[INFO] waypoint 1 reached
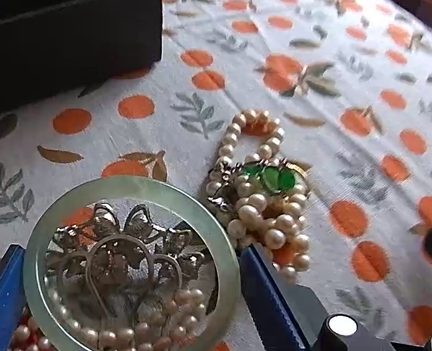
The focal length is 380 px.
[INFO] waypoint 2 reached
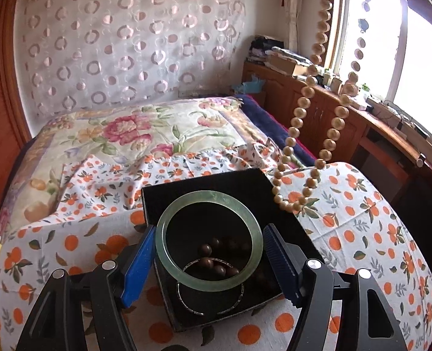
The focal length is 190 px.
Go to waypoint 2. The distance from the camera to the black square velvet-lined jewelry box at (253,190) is twenty-one centimetres.
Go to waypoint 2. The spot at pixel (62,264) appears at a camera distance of fourteen centimetres.
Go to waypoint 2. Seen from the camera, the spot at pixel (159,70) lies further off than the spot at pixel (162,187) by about one hundred forty-two centimetres.
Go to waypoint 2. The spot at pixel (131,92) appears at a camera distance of one hundred sixty-two centimetres.
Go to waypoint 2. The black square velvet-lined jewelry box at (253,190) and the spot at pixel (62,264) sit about twenty-four centimetres from each other.
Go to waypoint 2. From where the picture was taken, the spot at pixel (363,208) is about twenty-five centimetres away.
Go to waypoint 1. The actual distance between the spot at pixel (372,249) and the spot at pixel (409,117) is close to twelve centimetres.
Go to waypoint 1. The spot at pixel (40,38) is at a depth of seventeen centimetres.
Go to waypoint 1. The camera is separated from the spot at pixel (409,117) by twenty-four centimetres.
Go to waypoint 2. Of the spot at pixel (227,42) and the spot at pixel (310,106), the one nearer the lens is the spot at pixel (310,106).
